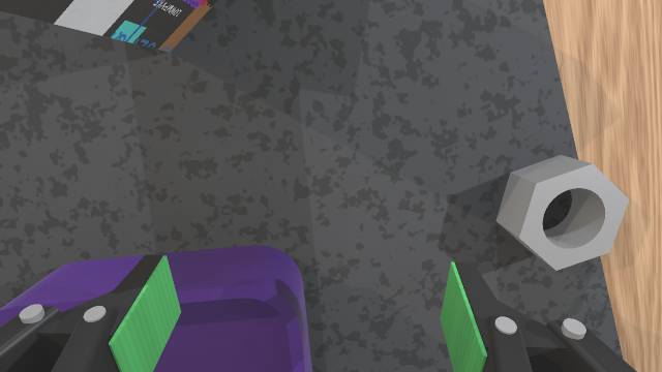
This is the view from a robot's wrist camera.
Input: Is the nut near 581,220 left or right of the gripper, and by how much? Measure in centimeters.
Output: 11.0 centimeters to the right.
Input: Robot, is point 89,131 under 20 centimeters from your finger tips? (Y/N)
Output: Y.
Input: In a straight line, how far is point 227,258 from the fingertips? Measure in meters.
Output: 0.054 meters.
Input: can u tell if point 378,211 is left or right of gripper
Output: Right.
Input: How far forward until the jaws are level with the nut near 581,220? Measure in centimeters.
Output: 5.3 centimeters.
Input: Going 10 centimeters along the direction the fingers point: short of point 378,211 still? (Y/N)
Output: N.
